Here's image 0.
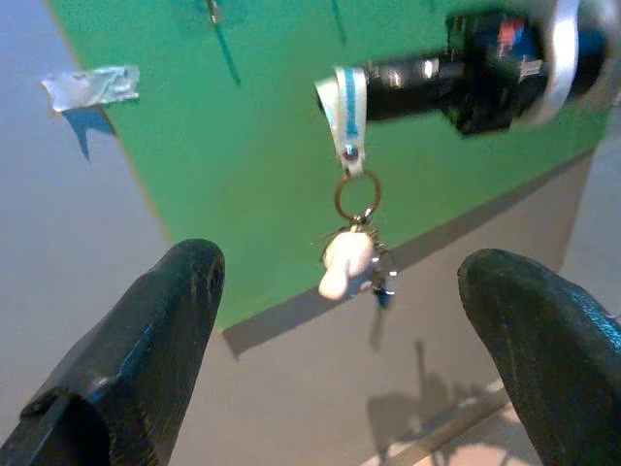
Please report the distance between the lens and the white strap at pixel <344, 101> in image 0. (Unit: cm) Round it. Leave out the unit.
18

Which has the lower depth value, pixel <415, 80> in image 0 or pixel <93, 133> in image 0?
pixel <415, 80> in image 0

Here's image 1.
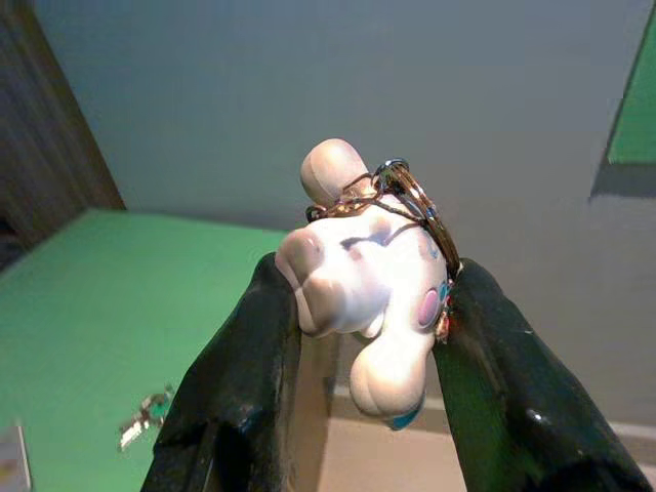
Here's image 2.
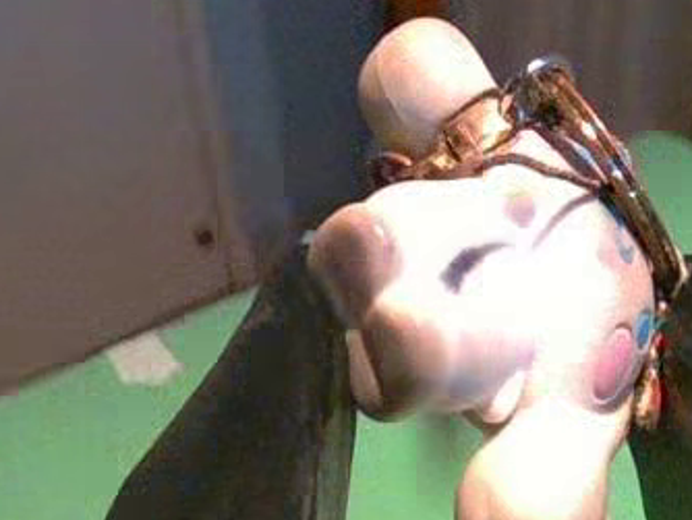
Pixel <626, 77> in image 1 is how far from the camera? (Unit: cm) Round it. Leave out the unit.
40

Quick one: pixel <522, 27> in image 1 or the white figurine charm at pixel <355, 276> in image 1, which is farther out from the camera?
pixel <522, 27> in image 1

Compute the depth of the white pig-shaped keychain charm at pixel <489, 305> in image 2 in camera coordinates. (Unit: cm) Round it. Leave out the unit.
8

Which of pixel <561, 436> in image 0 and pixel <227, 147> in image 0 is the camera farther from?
pixel <227, 147> in image 0

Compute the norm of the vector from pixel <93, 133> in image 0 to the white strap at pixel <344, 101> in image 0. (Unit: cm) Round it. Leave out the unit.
21

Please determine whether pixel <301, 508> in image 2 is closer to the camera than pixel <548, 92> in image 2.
yes

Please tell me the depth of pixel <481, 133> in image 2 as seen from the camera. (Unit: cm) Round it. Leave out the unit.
9

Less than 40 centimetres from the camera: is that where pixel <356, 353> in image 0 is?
no

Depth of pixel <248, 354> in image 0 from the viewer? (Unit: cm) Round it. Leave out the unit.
47

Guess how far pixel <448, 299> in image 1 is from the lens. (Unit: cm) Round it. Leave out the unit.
9

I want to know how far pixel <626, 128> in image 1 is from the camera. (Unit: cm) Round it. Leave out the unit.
43

